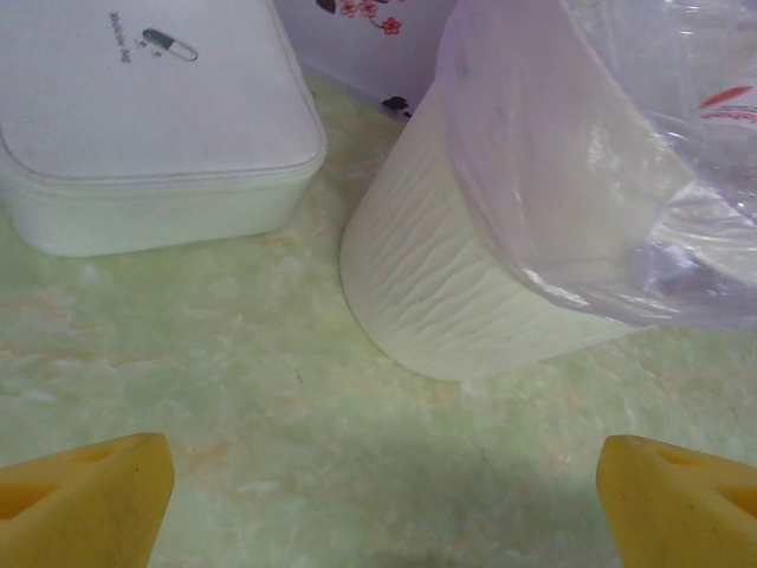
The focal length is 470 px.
> So if I just push forward from here, do I pass within 40 mm of the bin at (450, 296)? (yes/no)
no
> What is the depth gap between the gripper fingertips and the bin at (450, 296), along the approach direction only? Tell me briefly.
203 mm.
